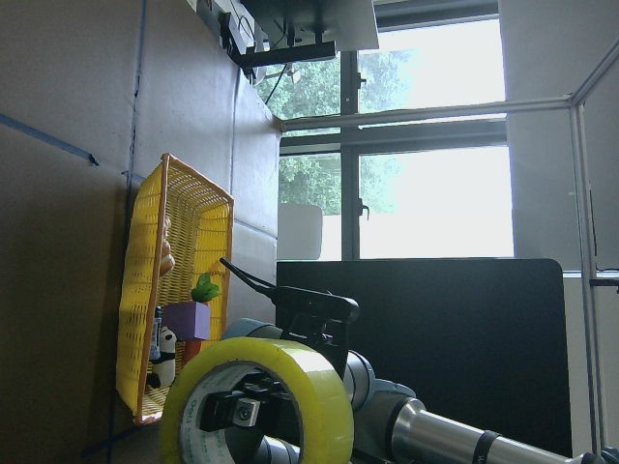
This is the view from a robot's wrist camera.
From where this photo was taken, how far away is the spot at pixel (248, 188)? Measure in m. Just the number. 1.229
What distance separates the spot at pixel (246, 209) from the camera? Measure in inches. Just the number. 47.6
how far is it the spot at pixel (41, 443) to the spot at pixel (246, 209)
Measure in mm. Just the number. 767
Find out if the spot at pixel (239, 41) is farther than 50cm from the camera yes
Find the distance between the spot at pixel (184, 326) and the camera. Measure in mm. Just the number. 762
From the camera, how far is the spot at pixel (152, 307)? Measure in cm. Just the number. 63.5
